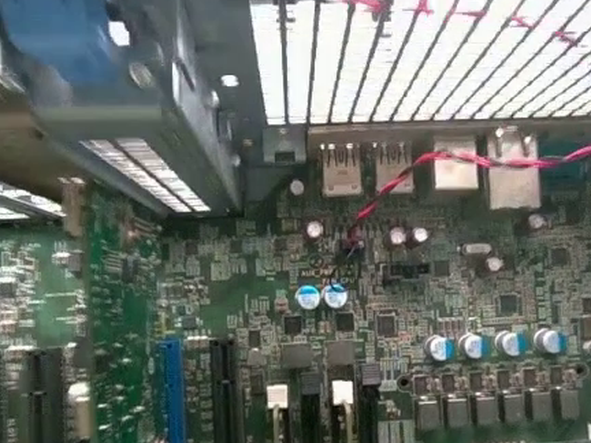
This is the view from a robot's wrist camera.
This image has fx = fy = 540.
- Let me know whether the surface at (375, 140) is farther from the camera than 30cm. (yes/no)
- no
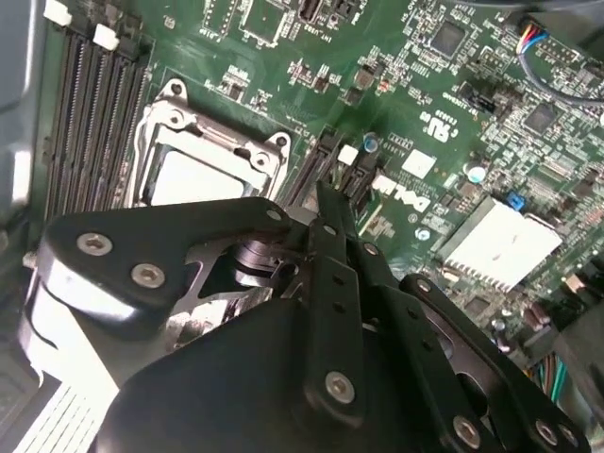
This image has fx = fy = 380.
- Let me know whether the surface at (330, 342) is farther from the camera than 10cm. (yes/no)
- no
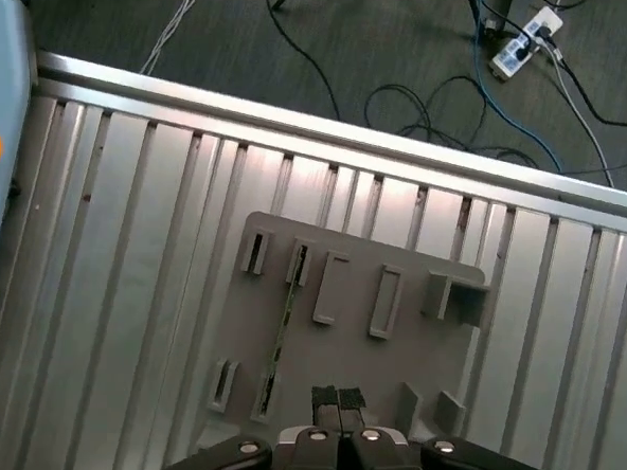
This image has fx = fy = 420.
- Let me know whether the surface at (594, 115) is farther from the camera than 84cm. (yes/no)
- yes
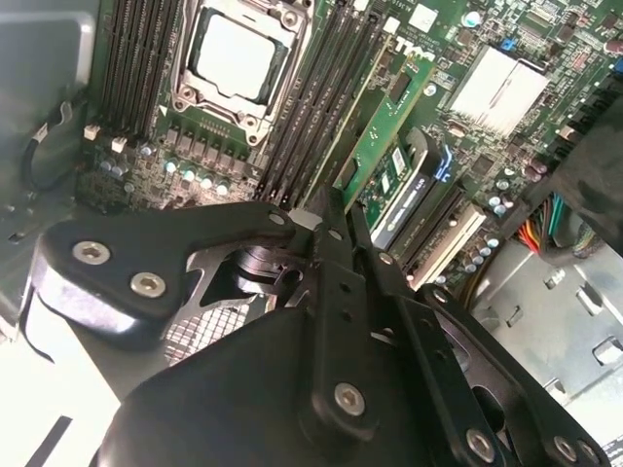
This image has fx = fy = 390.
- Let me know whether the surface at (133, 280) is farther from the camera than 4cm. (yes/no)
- yes
